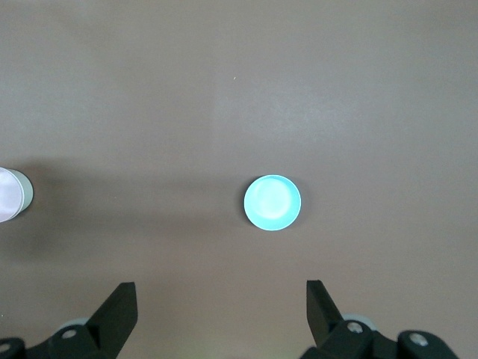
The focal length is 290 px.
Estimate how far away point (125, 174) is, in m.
0.649
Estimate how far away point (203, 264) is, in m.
0.671
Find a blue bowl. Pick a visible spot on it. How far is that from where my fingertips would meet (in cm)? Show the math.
Where the fingertips would meet: pixel (221, 286), depth ≈ 16.4 cm
Blue bowl: pixel (272, 196), depth ≈ 63.9 cm
Forward = object depth - fingertip depth = 63.9 - 16.4 = 47.5 cm
Right of the fingertips ≈ 8.1 cm
Down from the fingertips ≈ -2.5 cm
Total distance = sqrt(forward^2 + right^2 + down^2) = sqrt(47.5^2 + 8.1^2 + (-2.5)^2) = 48.3 cm
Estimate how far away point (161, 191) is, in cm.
65.2
